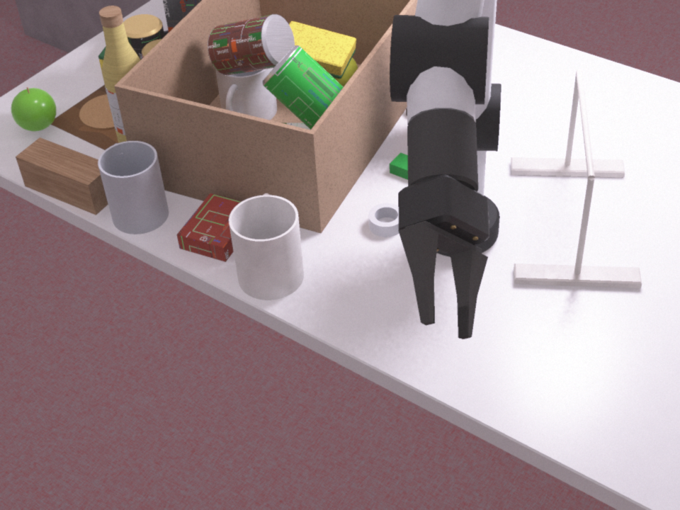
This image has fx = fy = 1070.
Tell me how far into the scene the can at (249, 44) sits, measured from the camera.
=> 1.52 m
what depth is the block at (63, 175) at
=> 1.50 m
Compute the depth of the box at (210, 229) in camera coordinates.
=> 1.45 m
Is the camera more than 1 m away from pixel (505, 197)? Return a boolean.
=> True
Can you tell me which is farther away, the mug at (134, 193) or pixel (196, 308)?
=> Pixel (196, 308)
